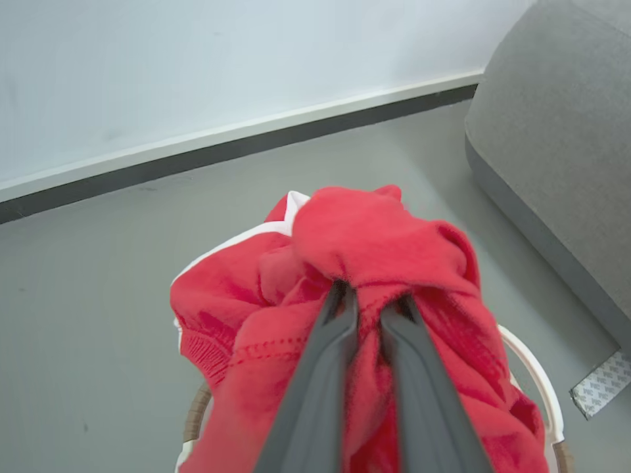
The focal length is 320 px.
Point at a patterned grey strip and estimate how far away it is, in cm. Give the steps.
Location: (605, 393)
Endpoints: (592, 371), (614, 396)
Size in pixels = √((614 − 592)² + (396 − 371)²) = 33 px
Physical size ≈ 4.4 cm
Distance = focal length × physical size ÷ size in pixels = 320 × 4.4 ÷ 33 = 42.7 cm
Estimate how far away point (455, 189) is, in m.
0.622
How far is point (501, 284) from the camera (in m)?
0.516
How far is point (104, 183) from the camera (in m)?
0.531
